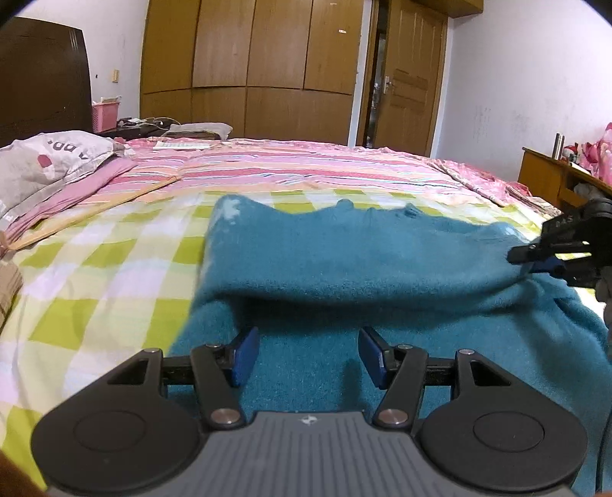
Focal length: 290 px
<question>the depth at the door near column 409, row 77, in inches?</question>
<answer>roughly 88.1 inches</answer>
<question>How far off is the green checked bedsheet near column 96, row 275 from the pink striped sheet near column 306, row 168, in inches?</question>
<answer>roughly 21.4 inches</answer>
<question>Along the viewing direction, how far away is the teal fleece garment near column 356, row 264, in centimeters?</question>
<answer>roughly 20.8 centimeters</answer>
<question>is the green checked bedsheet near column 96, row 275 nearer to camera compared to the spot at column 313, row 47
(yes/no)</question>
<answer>yes</answer>
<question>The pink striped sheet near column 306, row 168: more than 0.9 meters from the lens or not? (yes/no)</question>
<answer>no</answer>
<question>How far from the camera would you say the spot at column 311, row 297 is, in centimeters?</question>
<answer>roughly 17.5 centimeters</answer>
